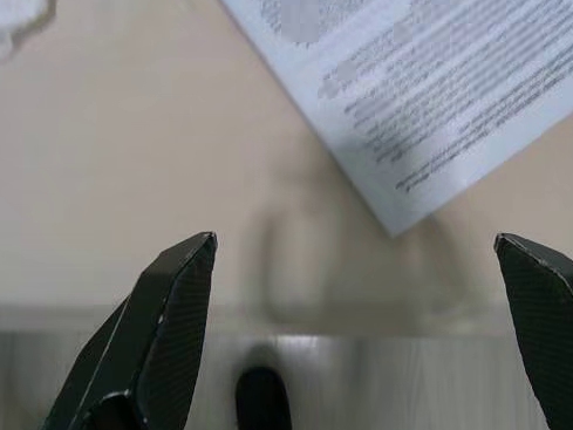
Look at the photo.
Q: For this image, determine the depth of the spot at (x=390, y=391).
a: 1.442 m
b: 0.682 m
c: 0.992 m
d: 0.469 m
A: b
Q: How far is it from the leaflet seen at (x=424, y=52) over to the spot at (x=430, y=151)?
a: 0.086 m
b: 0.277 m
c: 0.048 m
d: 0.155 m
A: c
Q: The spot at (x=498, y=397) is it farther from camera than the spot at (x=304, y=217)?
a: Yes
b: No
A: a
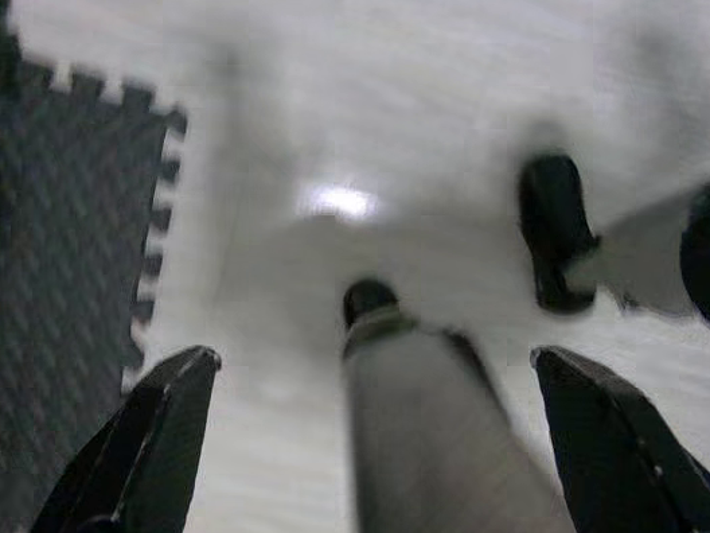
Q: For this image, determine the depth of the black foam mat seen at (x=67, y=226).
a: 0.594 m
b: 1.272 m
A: a
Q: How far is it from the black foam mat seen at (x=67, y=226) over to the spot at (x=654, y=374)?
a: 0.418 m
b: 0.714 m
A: b
